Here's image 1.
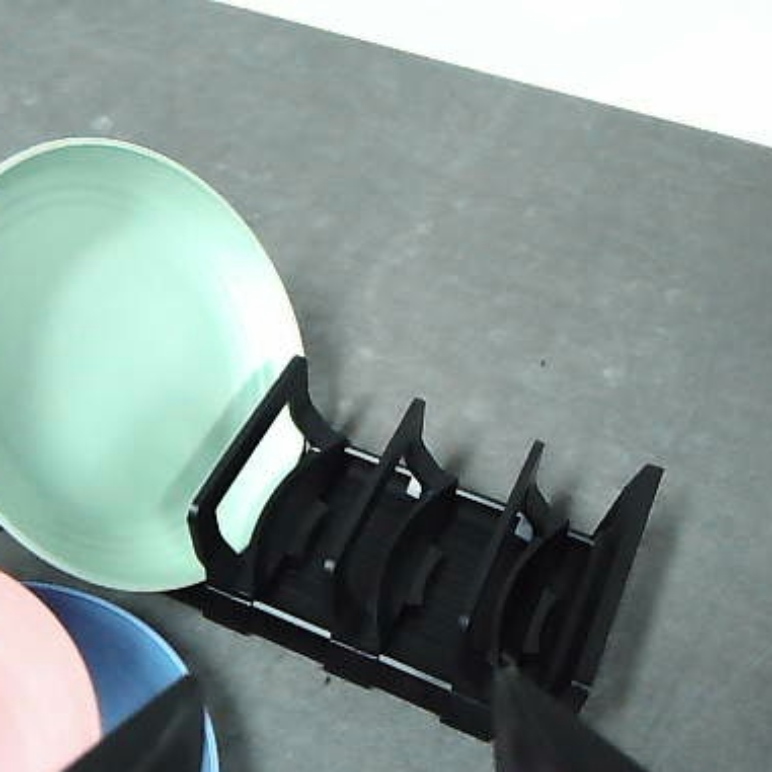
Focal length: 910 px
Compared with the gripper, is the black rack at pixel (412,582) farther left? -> nope
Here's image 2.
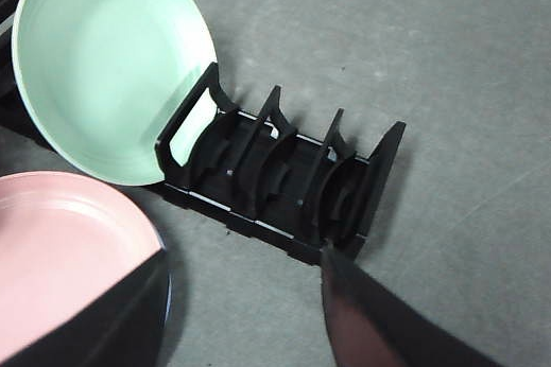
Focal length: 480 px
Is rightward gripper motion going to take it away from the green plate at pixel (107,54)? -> yep
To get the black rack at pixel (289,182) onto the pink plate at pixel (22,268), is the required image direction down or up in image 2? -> down
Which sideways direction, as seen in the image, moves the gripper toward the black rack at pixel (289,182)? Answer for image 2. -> right
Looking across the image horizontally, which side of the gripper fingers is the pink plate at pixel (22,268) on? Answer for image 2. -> left
